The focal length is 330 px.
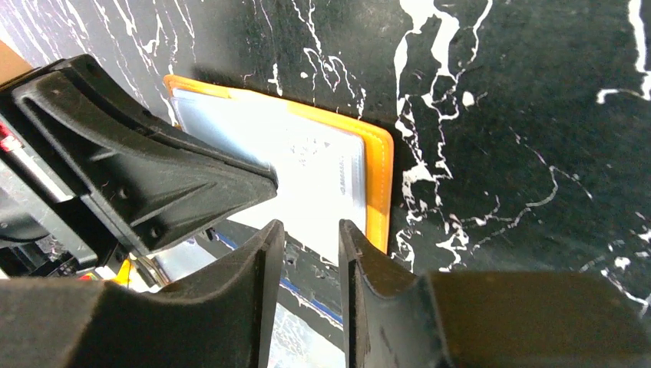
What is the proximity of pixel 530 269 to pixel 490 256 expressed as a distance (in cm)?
1.5

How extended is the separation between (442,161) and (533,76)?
43 millimetres

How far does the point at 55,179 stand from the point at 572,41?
0.20 m

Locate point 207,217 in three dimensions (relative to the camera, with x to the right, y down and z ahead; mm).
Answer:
(-70, 18, 195)

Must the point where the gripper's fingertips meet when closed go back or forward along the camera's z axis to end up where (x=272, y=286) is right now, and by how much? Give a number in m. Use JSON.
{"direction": "back", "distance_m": 0.019}

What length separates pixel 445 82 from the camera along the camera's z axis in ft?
0.36

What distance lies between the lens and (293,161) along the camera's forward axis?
0.575 feet

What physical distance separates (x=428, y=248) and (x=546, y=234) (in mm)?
53

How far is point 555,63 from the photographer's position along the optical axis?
0.292 feet

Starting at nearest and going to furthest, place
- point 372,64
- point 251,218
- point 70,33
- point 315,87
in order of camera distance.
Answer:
point 372,64 → point 315,87 → point 251,218 → point 70,33

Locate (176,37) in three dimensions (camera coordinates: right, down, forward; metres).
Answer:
(-0.089, -0.089, 0.196)

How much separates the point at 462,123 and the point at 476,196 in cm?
3.1

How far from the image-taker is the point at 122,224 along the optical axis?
0.555ft

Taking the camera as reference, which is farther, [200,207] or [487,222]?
[200,207]

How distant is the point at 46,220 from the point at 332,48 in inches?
5.98

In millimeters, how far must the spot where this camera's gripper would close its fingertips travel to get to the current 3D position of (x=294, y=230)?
75

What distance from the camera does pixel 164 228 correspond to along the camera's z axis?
0.629 ft

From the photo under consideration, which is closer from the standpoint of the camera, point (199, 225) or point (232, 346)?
point (232, 346)

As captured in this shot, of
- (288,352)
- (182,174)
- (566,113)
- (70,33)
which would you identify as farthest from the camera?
(288,352)

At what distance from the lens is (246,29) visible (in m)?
0.15

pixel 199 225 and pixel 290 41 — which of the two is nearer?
pixel 290 41

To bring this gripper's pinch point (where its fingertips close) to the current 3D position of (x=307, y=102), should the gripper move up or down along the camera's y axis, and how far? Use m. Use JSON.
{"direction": "up", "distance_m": 0.058}

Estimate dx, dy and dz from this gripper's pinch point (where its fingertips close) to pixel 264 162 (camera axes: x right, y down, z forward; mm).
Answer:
(-28, -32, 45)

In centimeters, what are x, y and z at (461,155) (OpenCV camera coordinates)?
(5.0, -1.2, 12.2)

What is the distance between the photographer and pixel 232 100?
183mm

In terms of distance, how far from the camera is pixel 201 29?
176 millimetres

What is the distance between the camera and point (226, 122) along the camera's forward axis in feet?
0.64
